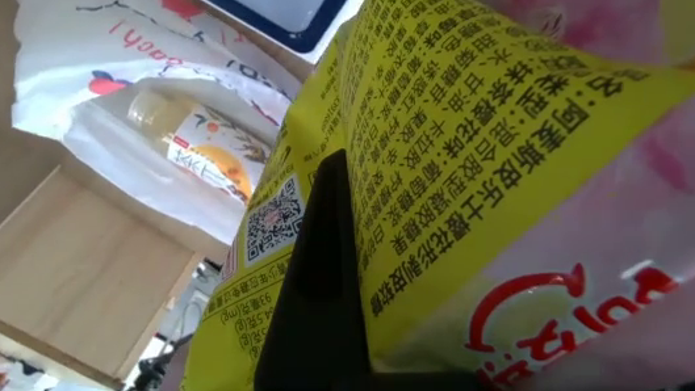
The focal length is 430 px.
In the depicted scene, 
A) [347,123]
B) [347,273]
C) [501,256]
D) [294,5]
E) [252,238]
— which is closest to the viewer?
[501,256]

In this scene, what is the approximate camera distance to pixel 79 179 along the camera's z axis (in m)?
0.72

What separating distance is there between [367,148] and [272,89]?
248 mm

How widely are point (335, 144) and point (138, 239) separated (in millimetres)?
754

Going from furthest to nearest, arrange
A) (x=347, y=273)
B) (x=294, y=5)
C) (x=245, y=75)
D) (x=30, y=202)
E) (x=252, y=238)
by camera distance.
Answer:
(x=30, y=202) > (x=245, y=75) > (x=294, y=5) > (x=252, y=238) > (x=347, y=273)

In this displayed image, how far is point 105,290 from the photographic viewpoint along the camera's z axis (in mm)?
708

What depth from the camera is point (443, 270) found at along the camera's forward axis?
0.07 meters

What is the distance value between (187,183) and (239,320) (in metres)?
0.38

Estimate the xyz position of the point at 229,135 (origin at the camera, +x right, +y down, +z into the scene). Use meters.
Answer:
(-0.123, -0.062, 0.439)

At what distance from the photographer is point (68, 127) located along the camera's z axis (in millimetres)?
413

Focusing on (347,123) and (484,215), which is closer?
(484,215)

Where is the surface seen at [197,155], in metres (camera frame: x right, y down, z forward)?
(-0.152, -0.041, 0.428)

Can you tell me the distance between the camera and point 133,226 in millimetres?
762

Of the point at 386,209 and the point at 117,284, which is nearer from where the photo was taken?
the point at 386,209

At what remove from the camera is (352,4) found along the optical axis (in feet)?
0.86

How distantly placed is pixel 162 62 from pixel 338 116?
22.9cm

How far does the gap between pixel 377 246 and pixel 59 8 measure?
1.074 ft

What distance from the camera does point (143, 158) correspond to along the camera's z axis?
44.8 centimetres

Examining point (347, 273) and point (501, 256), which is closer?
point (501, 256)

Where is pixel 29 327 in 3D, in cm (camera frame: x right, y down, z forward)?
(-49.2, 20.5, 63.5)

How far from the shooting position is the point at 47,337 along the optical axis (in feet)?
2.12

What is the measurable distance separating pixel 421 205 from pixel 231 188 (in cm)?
39.9

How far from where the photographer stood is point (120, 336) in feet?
2.31
